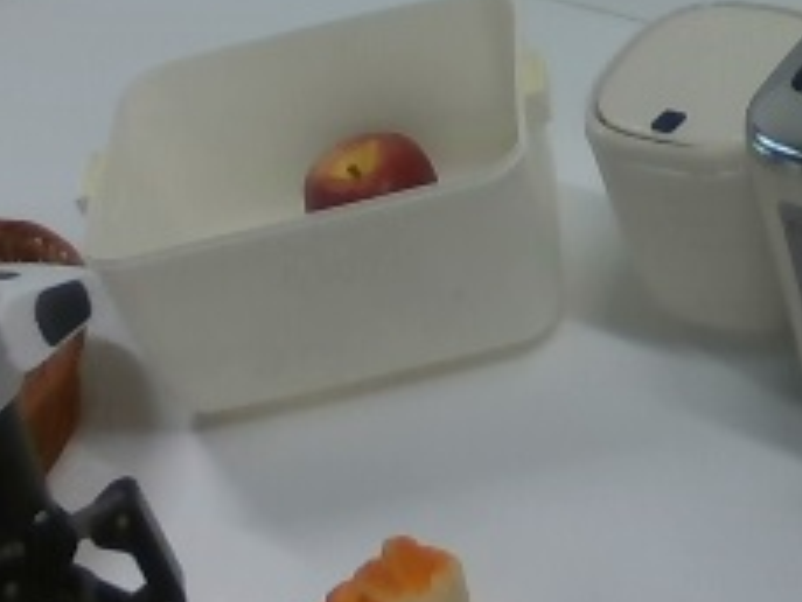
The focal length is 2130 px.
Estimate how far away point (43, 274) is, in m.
0.898
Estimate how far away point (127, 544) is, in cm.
90.3
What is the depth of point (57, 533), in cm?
89.4
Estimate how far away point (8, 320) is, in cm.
86.5
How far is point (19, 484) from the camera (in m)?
0.871
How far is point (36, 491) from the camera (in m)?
0.883
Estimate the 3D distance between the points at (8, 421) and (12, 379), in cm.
1.9
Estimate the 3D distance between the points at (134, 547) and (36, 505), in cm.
4.8
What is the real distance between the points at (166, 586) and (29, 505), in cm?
7.4
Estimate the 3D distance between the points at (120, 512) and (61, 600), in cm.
4.4
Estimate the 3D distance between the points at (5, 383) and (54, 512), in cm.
7.1
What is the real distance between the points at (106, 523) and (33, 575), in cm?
3.6
